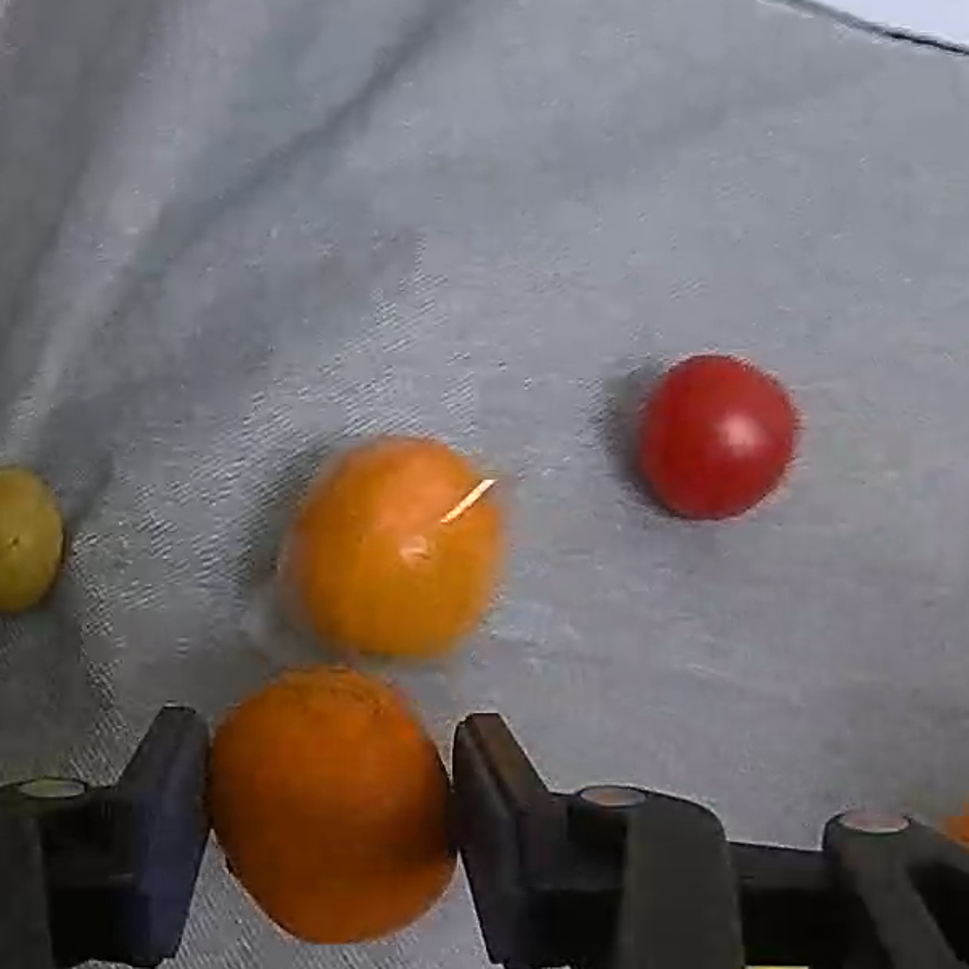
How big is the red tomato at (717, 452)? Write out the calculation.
Actual size: about 3.3 cm
Edges: (717, 354), (717, 520)
Size in the image = 520 - 354 = 166 px
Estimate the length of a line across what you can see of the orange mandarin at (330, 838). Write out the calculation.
Actual size: about 3.5 cm
Edges: (317, 667), (339, 943)
Size in the image = sqrt((339 - 317)^2 + (943 - 667)^2) = 277 px
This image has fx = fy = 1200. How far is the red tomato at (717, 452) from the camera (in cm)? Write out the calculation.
Depth = focal length * actual size / size in the image = 1200 * 3.3 / 166 = 23.9 cm
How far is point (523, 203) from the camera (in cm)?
26.9
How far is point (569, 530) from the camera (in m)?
0.236
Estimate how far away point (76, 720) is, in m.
0.212
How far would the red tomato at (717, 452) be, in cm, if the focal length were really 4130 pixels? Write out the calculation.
Depth = focal length * actual size / size in the image = 4130 * 3.3 / 166 = 82.1 cm
